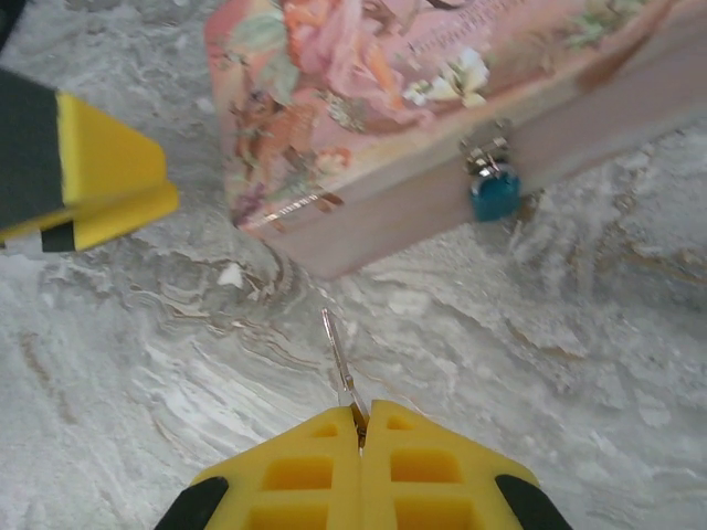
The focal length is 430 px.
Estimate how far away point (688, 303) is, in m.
0.196
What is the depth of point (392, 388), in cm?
23.6
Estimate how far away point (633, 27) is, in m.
0.160
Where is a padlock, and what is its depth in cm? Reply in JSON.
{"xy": [494, 191], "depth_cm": 20.9}
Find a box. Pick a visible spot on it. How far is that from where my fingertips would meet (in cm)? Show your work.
Where the fingertips would meet: pixel (359, 428), depth ≈ 9.3 cm
Box: pixel (333, 145), depth ≈ 19.9 cm
Ahead = object depth − fingertip depth = 19.9 − 9.3 = 10.6 cm
Right of the fingertips ≈ -1.1 cm
Down from the fingertips ≈ -9.1 cm
Distance = √(ahead² + right² + down²) = √(10.6² + (-1.1)² + (-9.1)²) = 14.0 cm
